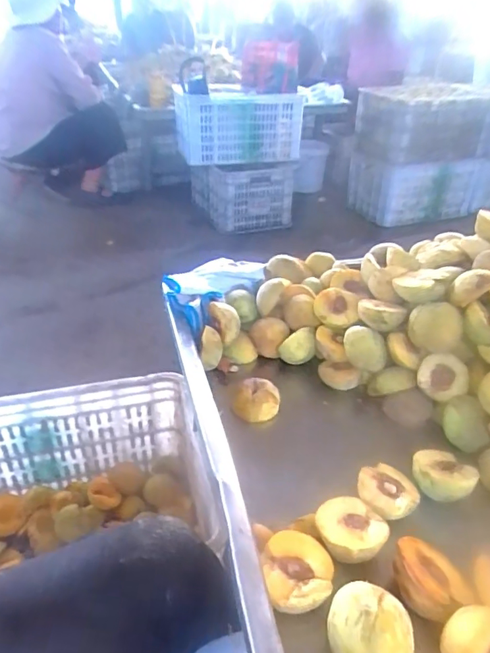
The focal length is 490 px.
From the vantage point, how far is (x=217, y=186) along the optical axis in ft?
7.821

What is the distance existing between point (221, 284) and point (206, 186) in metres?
1.804

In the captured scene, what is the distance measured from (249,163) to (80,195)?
33.85 inches

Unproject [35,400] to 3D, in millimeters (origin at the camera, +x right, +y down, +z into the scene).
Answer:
(-346, 122, 805)

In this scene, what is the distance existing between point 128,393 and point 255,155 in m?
1.787

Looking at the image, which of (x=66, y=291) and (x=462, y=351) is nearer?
(x=462, y=351)

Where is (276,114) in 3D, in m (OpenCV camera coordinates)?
(0.149, -0.994, 2.277)

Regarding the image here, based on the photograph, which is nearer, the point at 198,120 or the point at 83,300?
the point at 83,300

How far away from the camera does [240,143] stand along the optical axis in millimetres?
2323

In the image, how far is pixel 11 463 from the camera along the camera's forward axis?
839mm

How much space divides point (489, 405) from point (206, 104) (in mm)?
1864

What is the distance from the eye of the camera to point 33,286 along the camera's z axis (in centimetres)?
189.1

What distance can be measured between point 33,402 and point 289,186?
1998 mm

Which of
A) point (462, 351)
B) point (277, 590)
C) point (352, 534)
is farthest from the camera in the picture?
point (462, 351)

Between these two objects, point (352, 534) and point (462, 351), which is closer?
point (352, 534)

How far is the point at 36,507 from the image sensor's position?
0.849 metres

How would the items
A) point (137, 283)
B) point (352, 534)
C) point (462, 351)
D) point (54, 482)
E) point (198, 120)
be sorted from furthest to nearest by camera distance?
point (198, 120), point (137, 283), point (54, 482), point (462, 351), point (352, 534)

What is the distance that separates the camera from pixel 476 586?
0.399 m

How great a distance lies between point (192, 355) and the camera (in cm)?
62.7

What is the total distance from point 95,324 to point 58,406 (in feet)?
3.492

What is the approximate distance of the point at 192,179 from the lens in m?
2.638

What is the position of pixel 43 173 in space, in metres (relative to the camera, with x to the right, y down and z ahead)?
(-0.975, -0.740, 2.351)

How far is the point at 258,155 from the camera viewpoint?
2.320m
